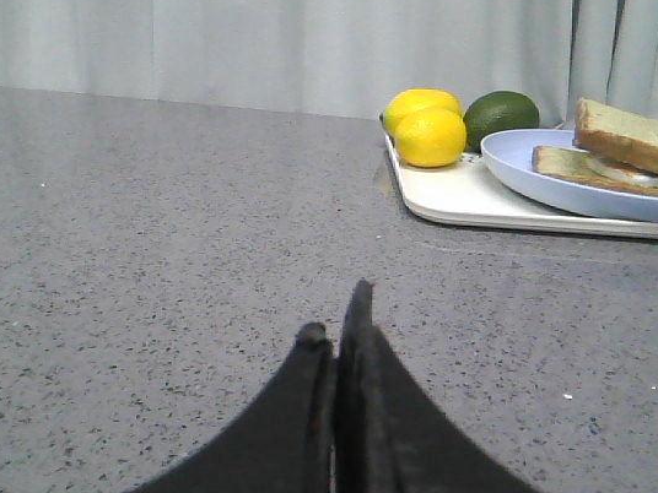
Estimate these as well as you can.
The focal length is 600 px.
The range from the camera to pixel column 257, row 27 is 28.7 in.
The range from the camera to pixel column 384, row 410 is 3.4 in.
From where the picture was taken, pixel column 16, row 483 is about 8.0 in away.
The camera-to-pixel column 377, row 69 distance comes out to 29.8 in.
